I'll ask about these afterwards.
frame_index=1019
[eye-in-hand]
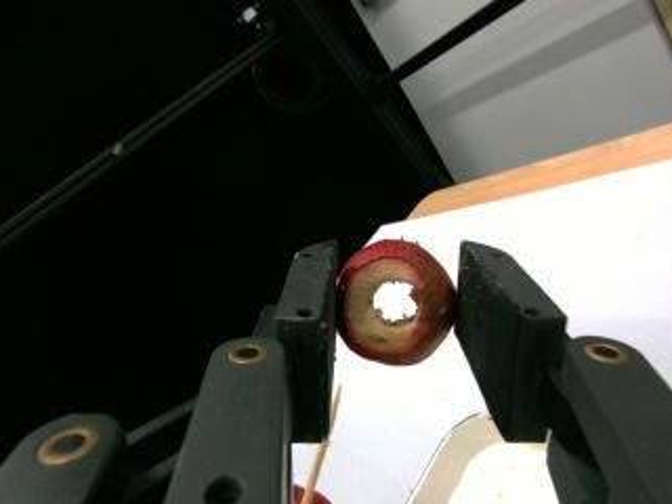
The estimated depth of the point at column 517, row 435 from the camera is 2.9 in.
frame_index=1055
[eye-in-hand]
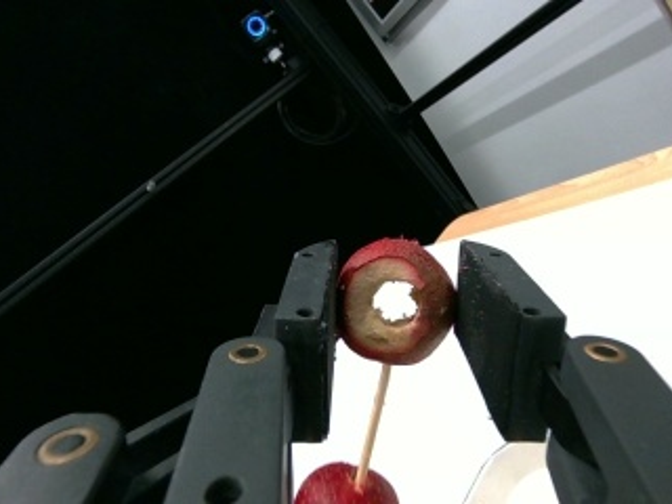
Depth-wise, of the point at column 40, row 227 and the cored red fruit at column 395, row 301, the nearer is the cored red fruit at column 395, row 301.
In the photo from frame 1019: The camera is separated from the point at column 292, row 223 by 58.2 in.
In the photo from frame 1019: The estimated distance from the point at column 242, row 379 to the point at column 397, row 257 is 1.4 in.
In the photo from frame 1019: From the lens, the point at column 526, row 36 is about 54.9 in away.
